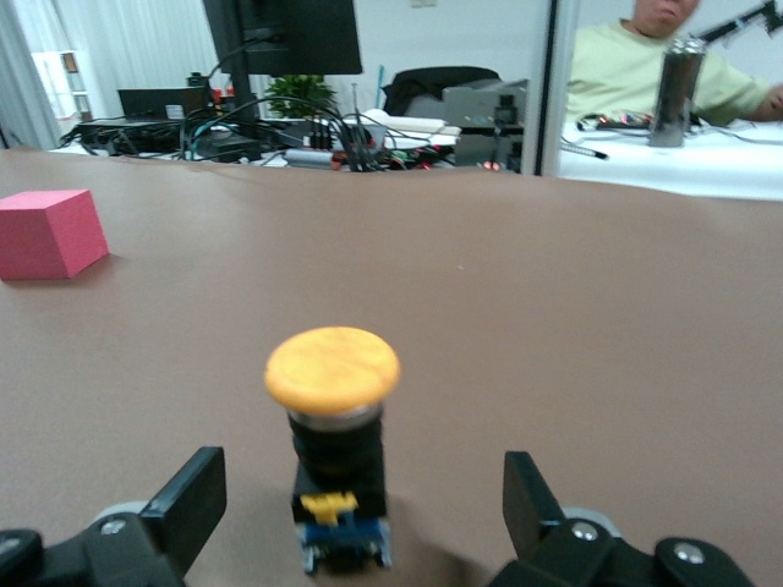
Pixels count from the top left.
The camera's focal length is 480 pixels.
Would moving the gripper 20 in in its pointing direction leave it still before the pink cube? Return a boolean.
false

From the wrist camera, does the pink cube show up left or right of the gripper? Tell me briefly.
Left, that's it.

